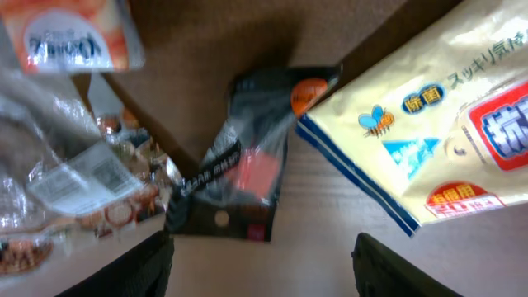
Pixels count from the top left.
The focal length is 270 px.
the yellow-white packet near column 429, row 124 lateral displacement: right by 92 millimetres
end effector lateral offset to the dark snack packet near column 239, row 178: left by 13 millimetres
camera depth of the dark snack packet near column 239, row 178: 150 millimetres
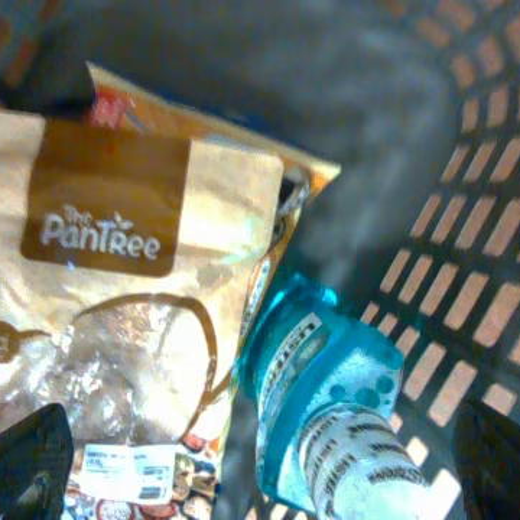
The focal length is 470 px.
the PanTree snack bag near column 114, row 289 lateral displacement: left by 70 millimetres
camera depth of the PanTree snack bag near column 114, row 289: 220 millimetres
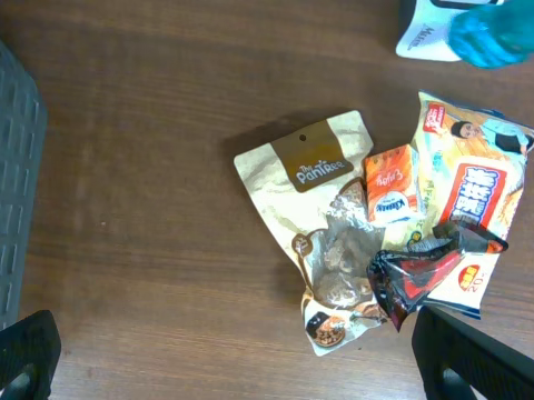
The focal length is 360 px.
the bottle near column 516, row 27 lateral displacement: right by 211 millimetres
camera depth of the scanner near column 425, row 32: 381 millimetres
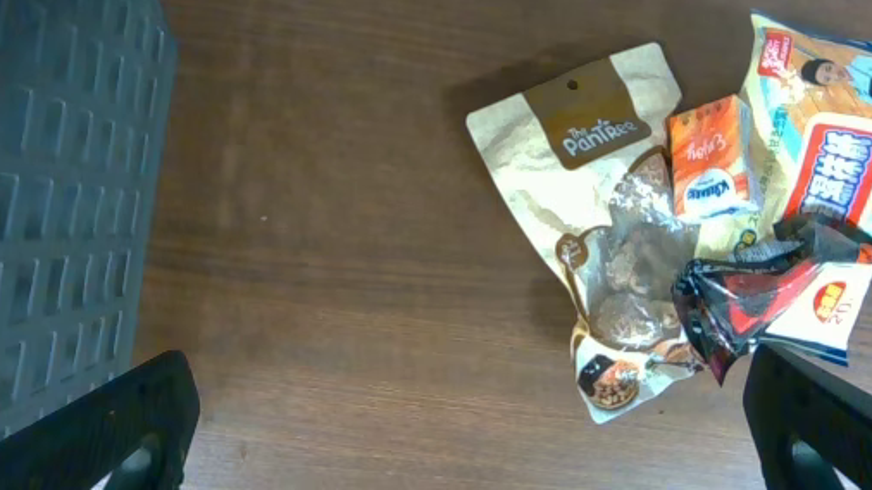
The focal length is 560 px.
the black-and-red wrapper near column 750, row 299 lateral displacement: right by 170 millimetres
camera depth of the black-and-red wrapper near column 750, row 299: 343 millimetres
